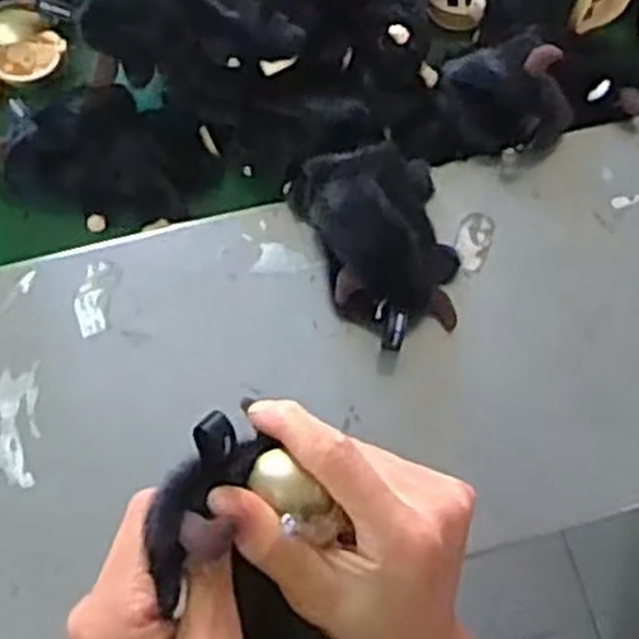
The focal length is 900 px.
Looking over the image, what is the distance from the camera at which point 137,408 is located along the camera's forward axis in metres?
0.547

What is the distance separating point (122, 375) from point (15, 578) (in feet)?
0.397

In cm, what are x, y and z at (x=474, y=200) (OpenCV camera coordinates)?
(10.3, -8.0, 58.4)

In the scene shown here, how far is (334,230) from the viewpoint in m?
0.541

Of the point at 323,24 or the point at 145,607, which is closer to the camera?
the point at 145,607

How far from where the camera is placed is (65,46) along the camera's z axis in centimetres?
62.6

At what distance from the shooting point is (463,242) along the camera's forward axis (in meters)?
0.574

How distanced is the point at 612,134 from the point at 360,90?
176mm

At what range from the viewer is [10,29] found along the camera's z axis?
626 millimetres

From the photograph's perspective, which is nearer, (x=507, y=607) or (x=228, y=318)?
(x=228, y=318)

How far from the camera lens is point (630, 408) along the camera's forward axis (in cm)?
55.4

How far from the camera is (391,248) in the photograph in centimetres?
52.8

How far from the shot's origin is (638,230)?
58.0 cm

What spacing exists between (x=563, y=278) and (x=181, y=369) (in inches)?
9.72

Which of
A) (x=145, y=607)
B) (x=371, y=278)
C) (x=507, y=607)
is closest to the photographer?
(x=145, y=607)

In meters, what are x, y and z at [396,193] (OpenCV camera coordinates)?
(0.048, -0.079, 0.547)

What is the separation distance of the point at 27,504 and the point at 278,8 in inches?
12.99

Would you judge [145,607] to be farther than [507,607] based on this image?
No

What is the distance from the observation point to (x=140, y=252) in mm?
576

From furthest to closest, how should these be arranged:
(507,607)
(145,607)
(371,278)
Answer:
(507,607) > (371,278) > (145,607)

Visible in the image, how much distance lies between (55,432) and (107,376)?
0.042 m

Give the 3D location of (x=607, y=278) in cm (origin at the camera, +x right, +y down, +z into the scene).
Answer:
(18.7, -2.8, 57.4)

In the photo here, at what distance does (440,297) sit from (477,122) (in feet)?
0.396
